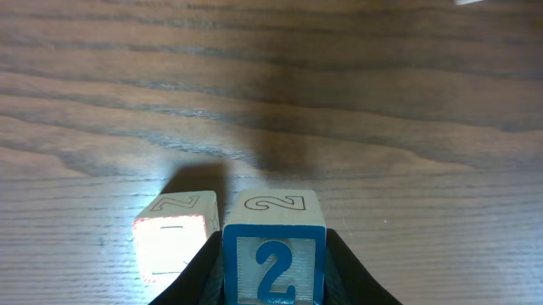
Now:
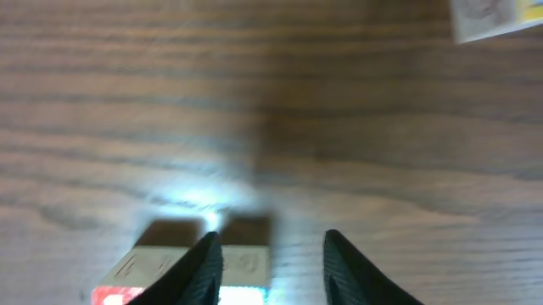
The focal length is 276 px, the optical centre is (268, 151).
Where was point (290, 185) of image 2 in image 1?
[303, 134]
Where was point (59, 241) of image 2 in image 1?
[80, 187]
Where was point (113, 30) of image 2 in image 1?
out of view
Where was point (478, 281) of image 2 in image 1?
[468, 224]
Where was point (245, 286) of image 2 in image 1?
moved
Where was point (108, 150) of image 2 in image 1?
[131, 98]
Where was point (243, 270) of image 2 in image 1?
moved
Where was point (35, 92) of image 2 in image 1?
[60, 40]
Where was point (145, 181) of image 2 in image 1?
[167, 129]
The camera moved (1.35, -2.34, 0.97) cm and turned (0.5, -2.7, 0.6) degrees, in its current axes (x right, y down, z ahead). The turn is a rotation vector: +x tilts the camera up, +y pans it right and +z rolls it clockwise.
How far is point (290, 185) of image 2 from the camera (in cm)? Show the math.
In image 1: (303, 134)
Lens distortion: small
With the camera's turn undone = (303, 134) rotated by (-0.5, 2.7, -0.6) degrees = (316, 136)
Disparity in y = 136 - 185 = -49 px
Pixels from centre = 136 - 151 = -15 px
Depth = (focal length * move down - pixels from centre * move ahead) / disparity = (276 * (-2.34) - (-15) * 0.97) / (-49) = (-645.84 - (-14.55)) / (-49) = -631.29 / (-49) = 12.9 cm
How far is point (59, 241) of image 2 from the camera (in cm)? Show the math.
In image 1: (80, 187)
Lens distortion: small
With the camera's turn undone = (80, 187) rotated by (-0.5, 2.7, -0.6) degrees = (99, 190)
Disparity in y = 190 - 241 = -51 px
Pixels from centre = 190 - 151 = 39 px
Depth = (focal length * move down - pixels from centre * move ahead) / disparity = (276 * (-2.34) - 39 * 0.97) / (-51) = (-645.84 - 37.83) / (-51) = -683.67 / (-51) = 13.4 cm
